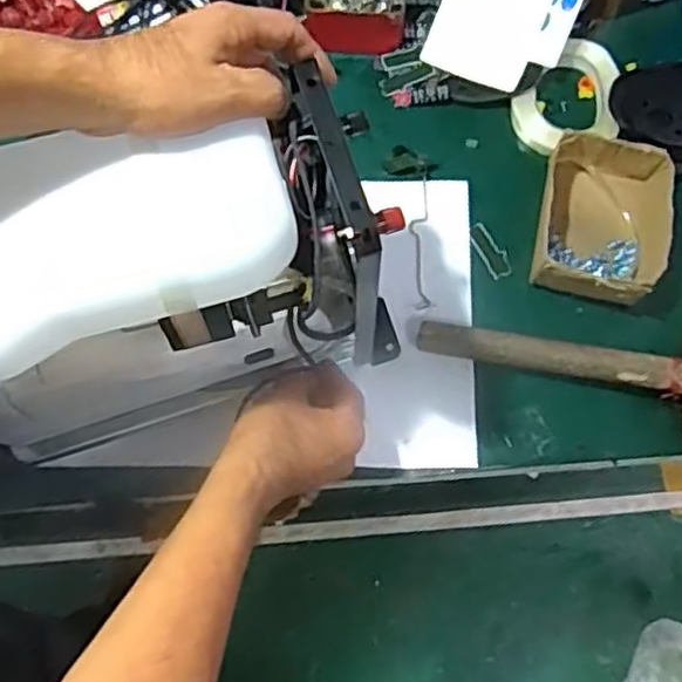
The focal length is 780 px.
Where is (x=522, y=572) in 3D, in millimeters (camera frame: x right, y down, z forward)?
(306, 389, 1307)

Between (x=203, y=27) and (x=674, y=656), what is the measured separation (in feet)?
3.712

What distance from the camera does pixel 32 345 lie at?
434 millimetres

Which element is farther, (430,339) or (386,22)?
(386,22)

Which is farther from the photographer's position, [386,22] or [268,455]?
[386,22]

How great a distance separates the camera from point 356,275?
1.560 ft

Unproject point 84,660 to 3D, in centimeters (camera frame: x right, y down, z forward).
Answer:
(-13.0, 16.2, 40.6)

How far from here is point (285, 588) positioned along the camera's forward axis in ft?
4.321

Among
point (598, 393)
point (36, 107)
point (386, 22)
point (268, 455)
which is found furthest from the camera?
point (386, 22)

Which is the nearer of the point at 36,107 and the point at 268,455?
the point at 36,107

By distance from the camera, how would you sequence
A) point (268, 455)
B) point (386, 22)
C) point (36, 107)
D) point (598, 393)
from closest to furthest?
1. point (36, 107)
2. point (268, 455)
3. point (598, 393)
4. point (386, 22)

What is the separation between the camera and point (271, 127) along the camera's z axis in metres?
0.468

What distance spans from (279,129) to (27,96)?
5.68 inches

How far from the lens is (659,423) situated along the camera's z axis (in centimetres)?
64.4

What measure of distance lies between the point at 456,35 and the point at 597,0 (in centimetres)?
15.1

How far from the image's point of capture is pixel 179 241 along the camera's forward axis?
0.437 m

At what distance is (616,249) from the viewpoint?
0.700 meters

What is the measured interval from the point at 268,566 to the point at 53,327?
972 millimetres

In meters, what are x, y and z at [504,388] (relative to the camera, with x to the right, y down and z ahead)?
(0.143, 0.041, 0.669)

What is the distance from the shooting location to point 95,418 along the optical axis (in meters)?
0.598

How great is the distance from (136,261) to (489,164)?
418 millimetres

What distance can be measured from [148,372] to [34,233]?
0.142 metres

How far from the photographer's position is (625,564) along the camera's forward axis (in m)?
1.313
